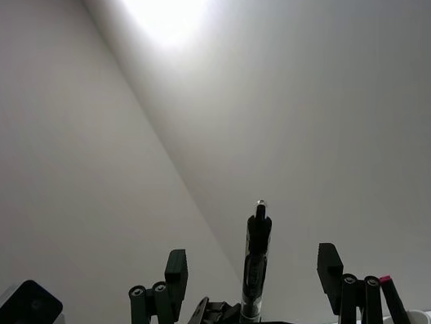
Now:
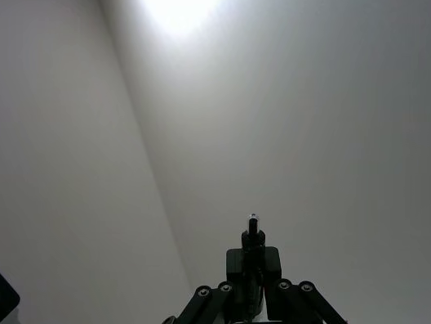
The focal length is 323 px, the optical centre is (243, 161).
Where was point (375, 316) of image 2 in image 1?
[423, 268]
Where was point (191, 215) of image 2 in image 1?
[222, 207]
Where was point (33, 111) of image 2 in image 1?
[53, 139]
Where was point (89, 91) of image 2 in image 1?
[100, 108]
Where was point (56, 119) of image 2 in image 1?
[75, 141]
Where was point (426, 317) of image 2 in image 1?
out of view
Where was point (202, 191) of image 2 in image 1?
[228, 181]
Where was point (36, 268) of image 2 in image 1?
[88, 284]
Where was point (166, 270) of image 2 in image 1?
[210, 264]
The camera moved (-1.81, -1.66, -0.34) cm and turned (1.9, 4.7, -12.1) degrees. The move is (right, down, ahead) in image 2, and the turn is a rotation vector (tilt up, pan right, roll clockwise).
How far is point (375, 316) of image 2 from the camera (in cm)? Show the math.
In image 1: (423, 268)
Lens distortion: small
Corrected for the turn = (423, 268) rotated by (-1.9, -4.7, 12.1) degrees = (366, 308)
Parallax in x = 366 - 375 = -9 px, too small to triangulate
Depth by eye ≈ 57.8 cm
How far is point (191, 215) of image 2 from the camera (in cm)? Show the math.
In image 1: (222, 207)
Lens distortion: small
Corrected for the turn = (222, 207) rotated by (-1.9, -4.7, 12.1) degrees = (185, 210)
Parallax in x = 185 - 191 = -6 px, too small to triangulate
Depth by eye ≈ 98.4 cm
